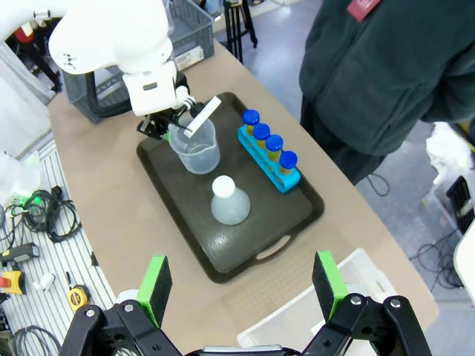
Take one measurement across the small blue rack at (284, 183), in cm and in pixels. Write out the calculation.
Real size ≈ 18.0 cm
Edge pixels: (238, 129), (294, 186)
Apparent size = √((294 - 238)² + (186 - 129)²) = 80 px
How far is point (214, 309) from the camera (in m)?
0.52
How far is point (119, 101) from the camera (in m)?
0.69
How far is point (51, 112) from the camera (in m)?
0.74
